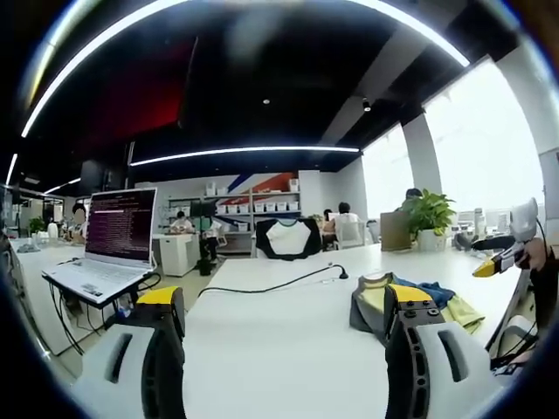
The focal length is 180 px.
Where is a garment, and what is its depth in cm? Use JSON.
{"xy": [292, 242], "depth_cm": 130.2}
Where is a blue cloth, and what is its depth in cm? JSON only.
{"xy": [431, 290], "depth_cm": 31.9}
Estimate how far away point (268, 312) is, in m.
0.432
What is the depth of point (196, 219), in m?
3.818
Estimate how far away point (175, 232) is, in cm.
375.7
